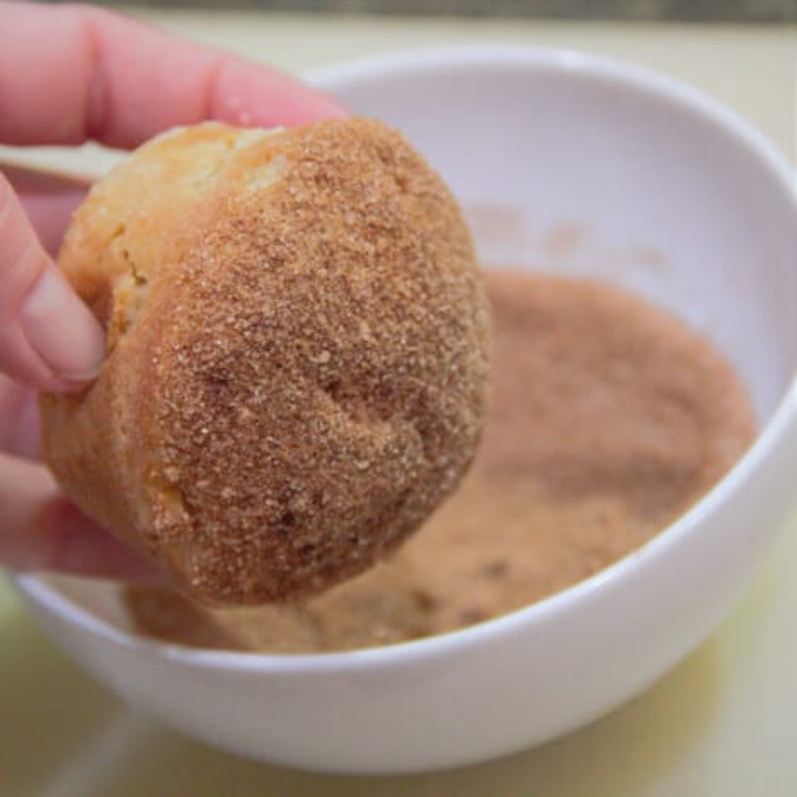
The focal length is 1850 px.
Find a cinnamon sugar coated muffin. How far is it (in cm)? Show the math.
Position in the image: (273, 355)
Endpoints: (222, 600), (321, 123)
Span in pixels = √((321 - 222)² + (600 - 123)²) = 487 px
True span ≈ 6.2 cm
Distance = focal length × true span / span in pixels = 1850 × 6.2 / 487 = 23.6 cm
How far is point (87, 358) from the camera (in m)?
0.239
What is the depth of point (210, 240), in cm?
22.7
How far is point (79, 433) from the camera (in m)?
0.248
